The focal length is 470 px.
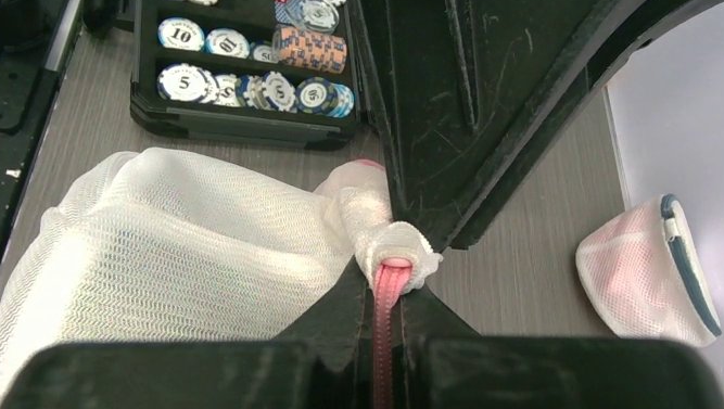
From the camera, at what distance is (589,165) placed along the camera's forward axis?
2.194 feet

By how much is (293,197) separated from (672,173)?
65.6 centimetres

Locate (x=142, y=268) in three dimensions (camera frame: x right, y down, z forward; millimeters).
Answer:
(-60, 18, 134)

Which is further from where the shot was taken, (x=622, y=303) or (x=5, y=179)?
(x=622, y=303)

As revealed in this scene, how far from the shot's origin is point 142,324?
5.01 inches

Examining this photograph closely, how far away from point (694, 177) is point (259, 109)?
56.9 cm

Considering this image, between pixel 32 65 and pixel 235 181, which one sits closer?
pixel 235 181

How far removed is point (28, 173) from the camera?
0.41m

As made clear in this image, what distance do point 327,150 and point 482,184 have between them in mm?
396

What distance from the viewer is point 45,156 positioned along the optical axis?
0.41 metres

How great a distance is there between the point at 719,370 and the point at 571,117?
0.60 m

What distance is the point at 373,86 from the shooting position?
119 mm

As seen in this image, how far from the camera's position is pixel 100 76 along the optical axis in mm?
453

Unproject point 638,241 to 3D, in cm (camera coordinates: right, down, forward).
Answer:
(32.6, 4.3, 52.8)

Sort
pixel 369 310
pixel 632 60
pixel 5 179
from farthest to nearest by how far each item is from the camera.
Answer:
pixel 632 60 → pixel 5 179 → pixel 369 310

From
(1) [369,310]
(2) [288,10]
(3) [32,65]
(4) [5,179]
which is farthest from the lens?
(2) [288,10]

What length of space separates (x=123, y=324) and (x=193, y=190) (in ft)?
0.16

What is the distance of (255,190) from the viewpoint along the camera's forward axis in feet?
0.56

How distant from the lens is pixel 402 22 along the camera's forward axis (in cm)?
11.8

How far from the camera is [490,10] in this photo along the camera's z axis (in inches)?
4.25

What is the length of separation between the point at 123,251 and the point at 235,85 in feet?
1.11

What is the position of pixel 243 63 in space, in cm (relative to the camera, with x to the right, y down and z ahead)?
(-11.0, -13.3, 44.9)

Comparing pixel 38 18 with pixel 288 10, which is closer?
pixel 38 18
